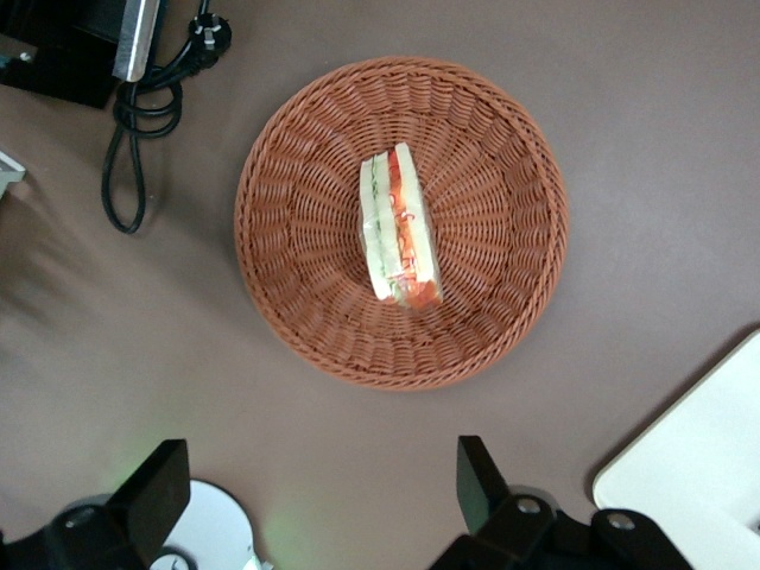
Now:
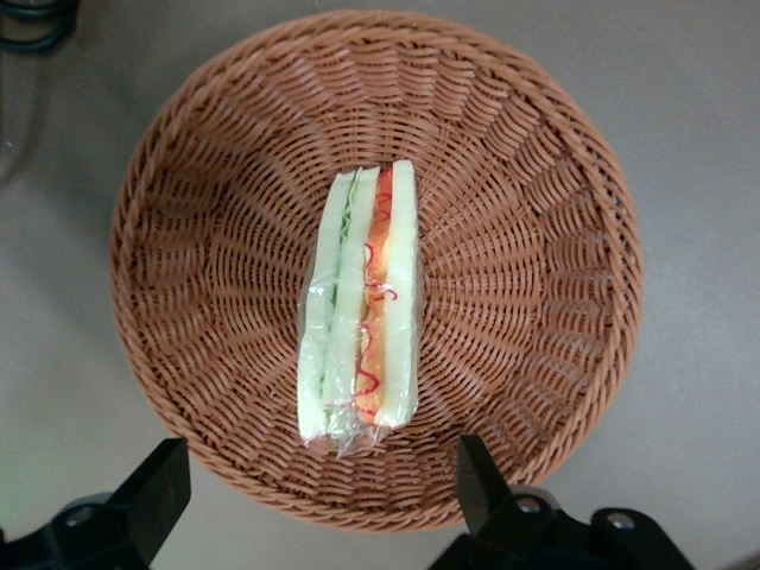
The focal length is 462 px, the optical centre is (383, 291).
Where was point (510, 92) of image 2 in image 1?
[454, 86]
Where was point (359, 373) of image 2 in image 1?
[402, 260]
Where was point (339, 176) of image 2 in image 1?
[363, 163]
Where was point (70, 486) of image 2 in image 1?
[225, 422]
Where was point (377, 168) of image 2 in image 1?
[385, 152]
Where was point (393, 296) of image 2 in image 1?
[412, 217]
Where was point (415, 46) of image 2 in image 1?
[392, 75]
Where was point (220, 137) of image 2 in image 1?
[287, 156]
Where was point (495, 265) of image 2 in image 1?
[474, 195]
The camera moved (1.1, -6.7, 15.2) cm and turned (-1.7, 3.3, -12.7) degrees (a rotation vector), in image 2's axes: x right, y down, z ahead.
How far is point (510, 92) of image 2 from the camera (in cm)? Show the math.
Match in image 1: (454, 86)
Lens distortion: small
Without the rotation = (454, 86) rotated by (1.7, -3.3, 12.7) degrees = (473, 90)
Disparity in x = 473 − 510 = -37 px
Pixels from centre = 473 − 383 = 90 px
Depth = (focal length × move right − pixels from centre × move ahead) / disparity = (462 × 1.1 − 90 × 15.2) / (-37) = (508.2 − 1368) / (-37) = -859.8 / (-37) = 23.2 cm
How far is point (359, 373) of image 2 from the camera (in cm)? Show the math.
Match in image 1: (402, 260)
Lens distortion: small
Without the rotation = (402, 260) rotated by (1.7, -3.3, 12.7) degrees = (383, 248)
Disparity in y = 248 − 373 = -125 px
Pixels from centre = 248 − 291 = -43 px
Depth = (focal length × move down − pixels from centre × move ahead) / disparity = (462 × (-6.7) − (-43) × 15.2) / (-125) = (-3095.4 − (-653.6)) / (-125) = -2441.8 / (-125) = 19.5 cm
